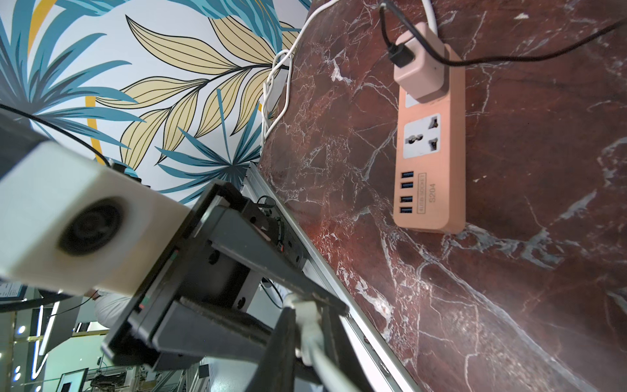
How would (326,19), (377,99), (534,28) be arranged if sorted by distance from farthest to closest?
1. (326,19)
2. (377,99)
3. (534,28)

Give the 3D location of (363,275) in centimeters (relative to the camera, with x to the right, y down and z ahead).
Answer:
(6.7, 9.2, 26.4)

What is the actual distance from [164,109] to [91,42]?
0.507 ft

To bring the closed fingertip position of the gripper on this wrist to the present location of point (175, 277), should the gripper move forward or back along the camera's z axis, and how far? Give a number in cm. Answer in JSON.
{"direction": "forward", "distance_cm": 1.8}

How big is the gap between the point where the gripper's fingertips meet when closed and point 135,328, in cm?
8.7

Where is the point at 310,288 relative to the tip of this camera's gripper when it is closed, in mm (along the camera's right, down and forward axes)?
(0, -7, 13)

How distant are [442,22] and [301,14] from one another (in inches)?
18.28

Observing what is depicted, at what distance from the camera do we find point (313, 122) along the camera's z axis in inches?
16.46

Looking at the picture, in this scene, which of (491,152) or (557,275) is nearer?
(557,275)

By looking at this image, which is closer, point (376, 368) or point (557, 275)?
point (557, 275)

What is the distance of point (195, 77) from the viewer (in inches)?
20.94

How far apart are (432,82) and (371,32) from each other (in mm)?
209

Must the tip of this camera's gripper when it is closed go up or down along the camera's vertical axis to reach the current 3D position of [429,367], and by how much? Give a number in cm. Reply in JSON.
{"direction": "down", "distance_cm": 9.0}

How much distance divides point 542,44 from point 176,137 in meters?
0.65

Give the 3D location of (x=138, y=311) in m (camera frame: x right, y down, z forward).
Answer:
(-0.086, 0.056, 0.112)

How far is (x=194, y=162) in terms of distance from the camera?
1.995 feet

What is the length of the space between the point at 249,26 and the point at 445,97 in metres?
0.53

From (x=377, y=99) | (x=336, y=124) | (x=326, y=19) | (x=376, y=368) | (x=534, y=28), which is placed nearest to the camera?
(x=534, y=28)

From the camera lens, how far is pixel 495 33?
0.641 ft

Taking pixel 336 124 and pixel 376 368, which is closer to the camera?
pixel 376 368

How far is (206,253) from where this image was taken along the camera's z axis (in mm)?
122

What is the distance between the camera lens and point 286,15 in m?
0.57

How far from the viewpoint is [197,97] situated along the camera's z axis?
551 mm

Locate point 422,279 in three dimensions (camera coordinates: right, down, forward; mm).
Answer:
(108, 77, 209)

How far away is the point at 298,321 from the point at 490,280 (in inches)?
6.38

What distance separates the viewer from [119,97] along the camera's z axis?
48.7 centimetres

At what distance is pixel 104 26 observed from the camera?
43.4 centimetres
